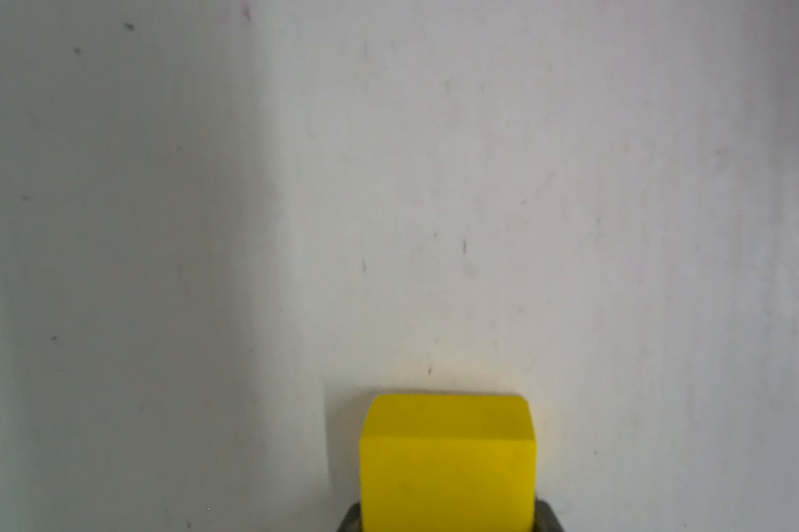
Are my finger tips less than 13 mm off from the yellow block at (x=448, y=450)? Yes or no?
no
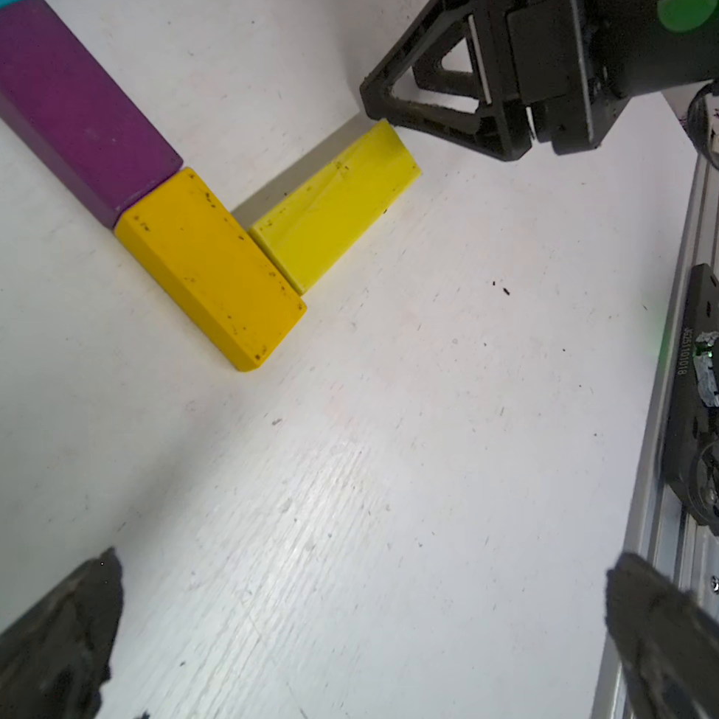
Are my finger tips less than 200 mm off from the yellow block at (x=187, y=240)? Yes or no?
yes
